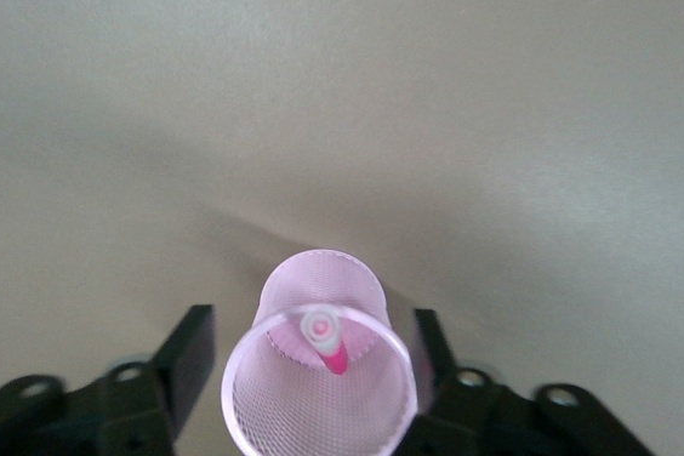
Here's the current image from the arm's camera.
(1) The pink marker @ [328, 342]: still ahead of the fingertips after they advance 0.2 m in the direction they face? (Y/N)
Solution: N.
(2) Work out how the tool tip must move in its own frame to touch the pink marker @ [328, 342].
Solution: Move the gripper 0.3 cm right, 3.3 cm down and 7.4 cm forward.
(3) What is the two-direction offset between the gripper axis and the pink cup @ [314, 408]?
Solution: The alignment correction needed for the pink cup @ [314, 408] in the gripper frame is 0.5 cm left and 8.0 cm down.
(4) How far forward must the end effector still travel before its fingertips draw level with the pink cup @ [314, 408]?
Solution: About 9.2 cm along the axis.
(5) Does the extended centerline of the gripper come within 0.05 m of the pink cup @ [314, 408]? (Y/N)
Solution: N.
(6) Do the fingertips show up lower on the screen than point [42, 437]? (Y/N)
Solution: N.
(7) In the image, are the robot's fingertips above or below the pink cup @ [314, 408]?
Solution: In the image, the robot's fingertips are above the pink cup @ [314, 408].
